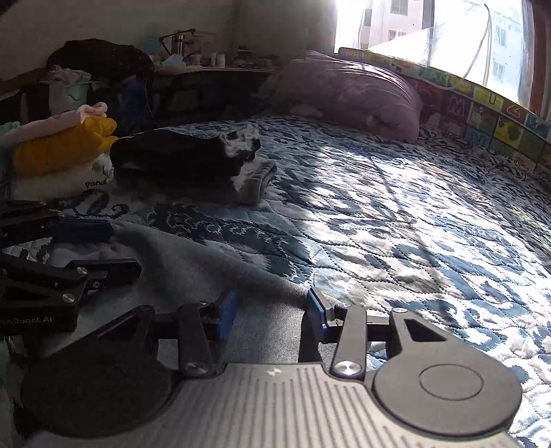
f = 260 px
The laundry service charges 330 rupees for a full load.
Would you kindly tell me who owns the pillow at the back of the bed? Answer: Can't tell from the photo.
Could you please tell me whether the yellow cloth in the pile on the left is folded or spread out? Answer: The yellow cloth is folded.
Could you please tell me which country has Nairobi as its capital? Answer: Nairobi is the capital of Kenya.
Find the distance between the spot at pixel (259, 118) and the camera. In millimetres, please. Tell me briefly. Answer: 945 millimetres.
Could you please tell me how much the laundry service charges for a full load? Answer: The laundry service charges 330 rupees for a full load.
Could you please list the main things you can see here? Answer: Bed, patterned sheet, pillow, piled fabrics, grey cloth, black gripper parts, window
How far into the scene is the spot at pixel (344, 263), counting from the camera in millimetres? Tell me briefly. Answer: Close to 269 millimetres.
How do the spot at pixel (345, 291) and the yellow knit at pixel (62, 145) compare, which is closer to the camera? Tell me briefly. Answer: The spot at pixel (345, 291) is closest.
